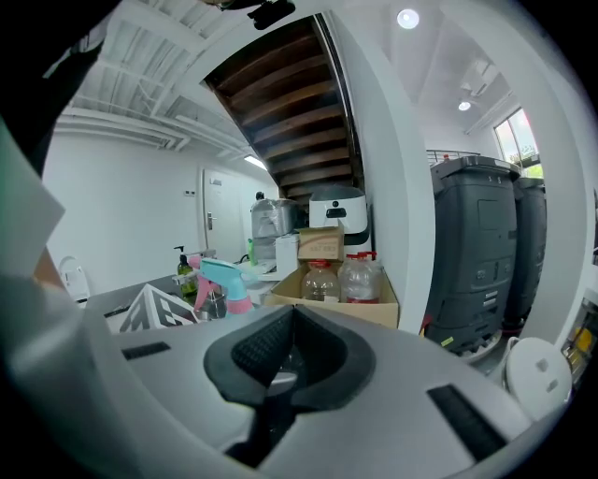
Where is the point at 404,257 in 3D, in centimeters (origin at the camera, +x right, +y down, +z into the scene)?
(38.0, 7.8, 43.6)

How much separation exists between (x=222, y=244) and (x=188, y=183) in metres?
1.332

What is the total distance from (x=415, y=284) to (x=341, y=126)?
1795mm

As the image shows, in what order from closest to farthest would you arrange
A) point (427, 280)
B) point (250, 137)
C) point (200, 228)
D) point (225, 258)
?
point (427, 280) < point (250, 137) < point (200, 228) < point (225, 258)

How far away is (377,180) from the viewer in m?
0.918

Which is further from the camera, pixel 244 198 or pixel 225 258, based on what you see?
pixel 244 198

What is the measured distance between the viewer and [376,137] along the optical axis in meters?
0.672

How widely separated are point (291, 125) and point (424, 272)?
5.949 ft

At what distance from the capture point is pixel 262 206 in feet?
4.982

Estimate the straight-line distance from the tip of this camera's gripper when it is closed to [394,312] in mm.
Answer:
538

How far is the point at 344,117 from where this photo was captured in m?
1.204

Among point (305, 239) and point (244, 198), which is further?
point (244, 198)

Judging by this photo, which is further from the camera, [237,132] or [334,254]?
[237,132]

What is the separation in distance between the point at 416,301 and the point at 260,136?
2.123m

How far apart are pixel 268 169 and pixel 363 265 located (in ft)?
6.141

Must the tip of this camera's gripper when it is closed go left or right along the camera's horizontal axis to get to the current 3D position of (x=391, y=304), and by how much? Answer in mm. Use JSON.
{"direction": "right", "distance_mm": 350}

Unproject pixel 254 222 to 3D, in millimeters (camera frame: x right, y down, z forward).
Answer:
(-496, -157, 1545)

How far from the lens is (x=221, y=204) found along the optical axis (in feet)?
8.714

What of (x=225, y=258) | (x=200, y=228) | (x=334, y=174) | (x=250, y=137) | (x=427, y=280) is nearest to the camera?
(x=427, y=280)

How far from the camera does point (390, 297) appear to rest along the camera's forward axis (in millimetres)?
540

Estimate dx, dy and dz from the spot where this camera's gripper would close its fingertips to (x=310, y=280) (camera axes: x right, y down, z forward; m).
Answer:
(0.082, 0.222, 0.750)

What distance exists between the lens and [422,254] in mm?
370

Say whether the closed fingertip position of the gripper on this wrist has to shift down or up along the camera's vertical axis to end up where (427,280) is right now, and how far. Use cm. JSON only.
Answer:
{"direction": "down", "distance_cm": 9.6}

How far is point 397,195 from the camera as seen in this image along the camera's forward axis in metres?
0.478

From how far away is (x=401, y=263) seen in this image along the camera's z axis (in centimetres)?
46.6

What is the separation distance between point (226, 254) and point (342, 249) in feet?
8.342

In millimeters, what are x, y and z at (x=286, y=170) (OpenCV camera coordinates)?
(-185, -988, 2015)
